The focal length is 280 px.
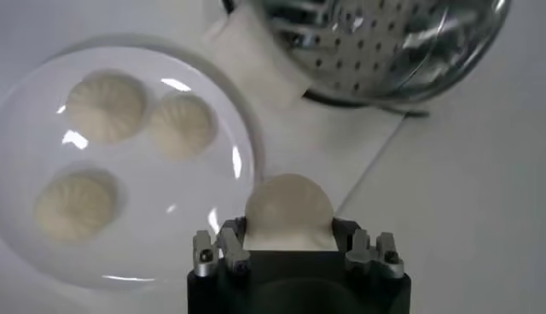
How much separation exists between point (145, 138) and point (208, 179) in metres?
0.108

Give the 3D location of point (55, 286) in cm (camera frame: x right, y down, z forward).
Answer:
(-30.8, 17.9, 38.8)

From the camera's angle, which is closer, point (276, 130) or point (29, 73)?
point (29, 73)

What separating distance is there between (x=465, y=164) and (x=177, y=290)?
580 mm

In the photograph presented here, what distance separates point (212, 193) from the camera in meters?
0.437

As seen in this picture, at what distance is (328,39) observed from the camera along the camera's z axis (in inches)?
12.44

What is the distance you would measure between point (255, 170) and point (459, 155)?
1.320 ft

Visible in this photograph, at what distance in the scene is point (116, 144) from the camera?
0.383m

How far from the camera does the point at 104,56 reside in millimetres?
348

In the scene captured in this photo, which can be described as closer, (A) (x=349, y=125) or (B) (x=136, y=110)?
(B) (x=136, y=110)

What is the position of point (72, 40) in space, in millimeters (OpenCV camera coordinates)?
(-258, -150, 352)

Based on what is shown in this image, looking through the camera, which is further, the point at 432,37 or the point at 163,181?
the point at 163,181

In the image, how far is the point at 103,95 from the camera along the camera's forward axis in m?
0.360

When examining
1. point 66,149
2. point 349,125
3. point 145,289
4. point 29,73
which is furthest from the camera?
point 349,125

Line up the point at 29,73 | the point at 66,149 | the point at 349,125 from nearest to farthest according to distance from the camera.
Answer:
the point at 29,73, the point at 66,149, the point at 349,125

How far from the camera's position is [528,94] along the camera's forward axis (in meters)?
0.523

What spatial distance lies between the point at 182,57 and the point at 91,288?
0.361 meters

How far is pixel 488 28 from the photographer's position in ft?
0.939

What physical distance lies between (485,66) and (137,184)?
2.018 feet

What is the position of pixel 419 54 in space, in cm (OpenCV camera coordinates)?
(18.2, -13.2, 35.2)

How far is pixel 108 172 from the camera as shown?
1.264 feet

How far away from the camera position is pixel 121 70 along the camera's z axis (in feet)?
1.182

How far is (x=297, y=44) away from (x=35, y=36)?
32.0 centimetres
